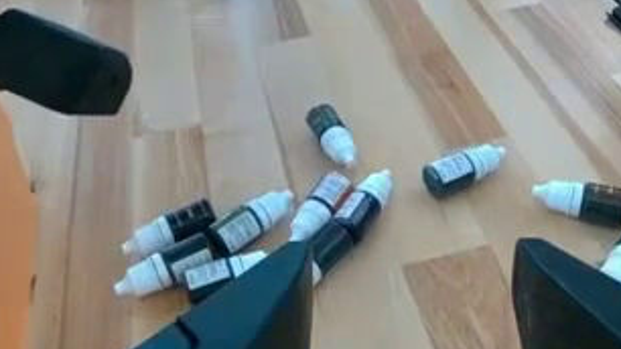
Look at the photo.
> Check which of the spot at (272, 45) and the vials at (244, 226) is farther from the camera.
The farther one is the spot at (272, 45).
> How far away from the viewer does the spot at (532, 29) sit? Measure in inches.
About 18.4 in.
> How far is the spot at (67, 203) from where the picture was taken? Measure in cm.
The spot at (67, 203) sits about 38.3 cm away.
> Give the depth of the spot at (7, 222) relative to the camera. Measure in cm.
It's about 32.9 cm away.
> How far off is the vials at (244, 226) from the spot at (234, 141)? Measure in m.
About 0.091 m, straight-line.
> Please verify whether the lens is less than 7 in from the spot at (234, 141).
no
